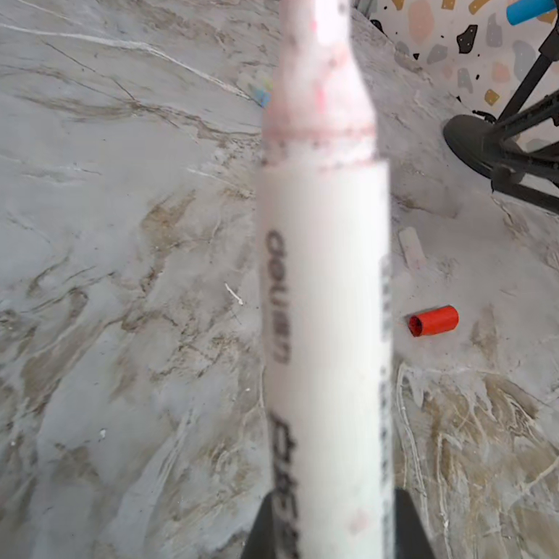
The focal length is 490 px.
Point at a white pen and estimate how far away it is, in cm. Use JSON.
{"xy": [322, 179], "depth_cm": 4.7}
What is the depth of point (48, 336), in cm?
25.5
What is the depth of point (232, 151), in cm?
41.9
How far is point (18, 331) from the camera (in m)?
0.250
